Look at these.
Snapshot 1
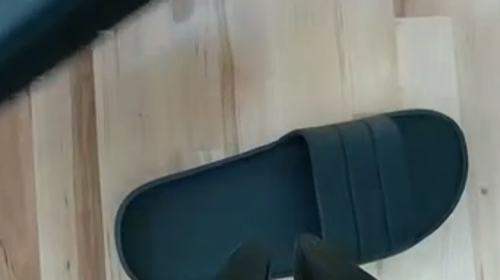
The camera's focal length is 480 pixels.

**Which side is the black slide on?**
right

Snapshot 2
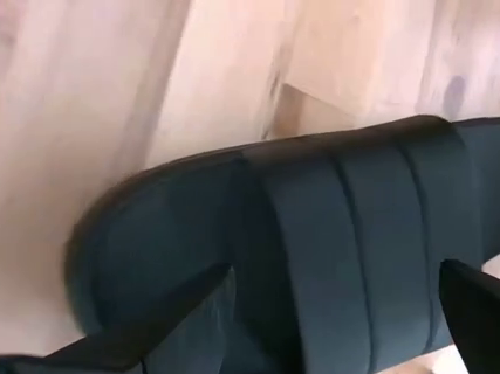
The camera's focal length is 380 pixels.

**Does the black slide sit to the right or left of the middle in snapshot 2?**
right

